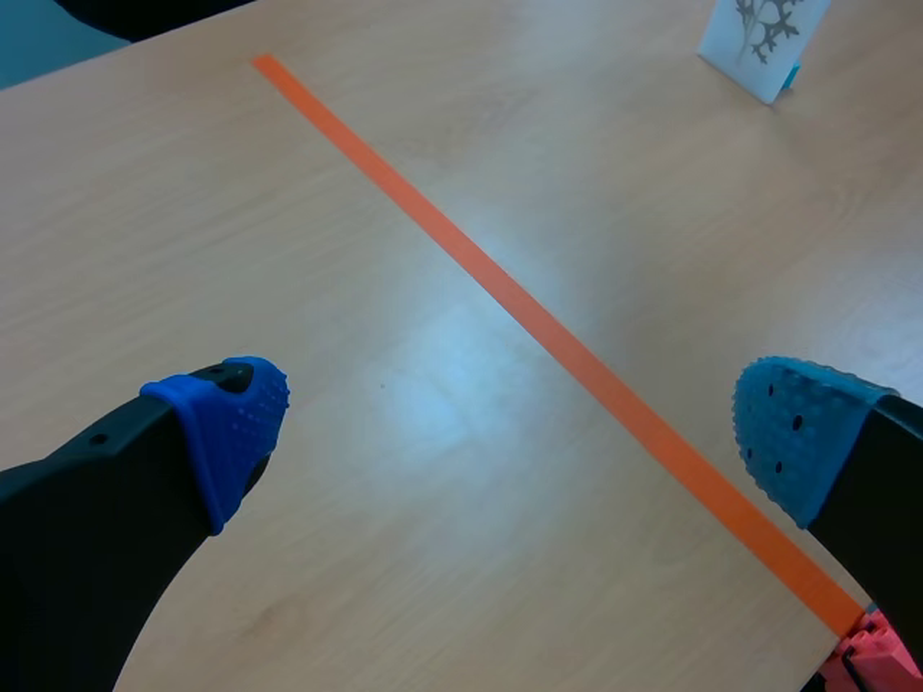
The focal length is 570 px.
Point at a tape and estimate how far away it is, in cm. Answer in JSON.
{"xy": [548, 333], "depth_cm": 34.1}
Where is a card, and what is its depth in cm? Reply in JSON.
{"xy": [760, 41], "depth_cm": 43.7}
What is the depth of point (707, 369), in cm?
32.8
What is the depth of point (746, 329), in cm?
34.1
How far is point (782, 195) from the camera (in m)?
0.395
